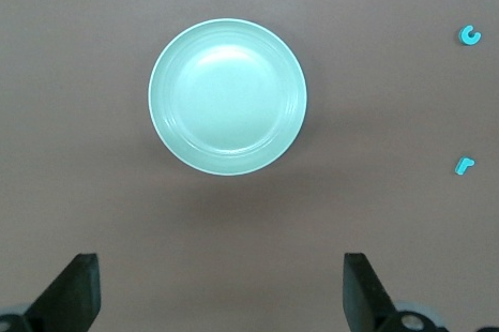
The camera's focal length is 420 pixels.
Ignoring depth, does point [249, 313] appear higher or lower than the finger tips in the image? Lower.
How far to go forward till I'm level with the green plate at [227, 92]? Approx. 37.5 centimetres.
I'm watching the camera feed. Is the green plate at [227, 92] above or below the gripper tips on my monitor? Above.
